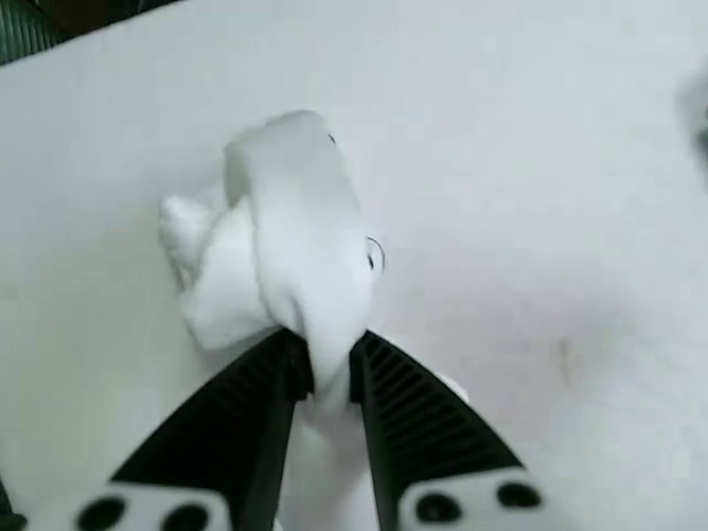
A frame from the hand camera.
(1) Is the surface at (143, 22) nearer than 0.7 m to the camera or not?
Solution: Yes
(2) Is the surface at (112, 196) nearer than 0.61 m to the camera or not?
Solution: Yes
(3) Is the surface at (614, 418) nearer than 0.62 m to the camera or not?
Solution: Yes
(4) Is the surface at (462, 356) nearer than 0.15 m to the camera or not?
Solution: No
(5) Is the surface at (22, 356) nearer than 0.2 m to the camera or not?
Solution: No
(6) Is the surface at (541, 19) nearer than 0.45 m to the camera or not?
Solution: Yes
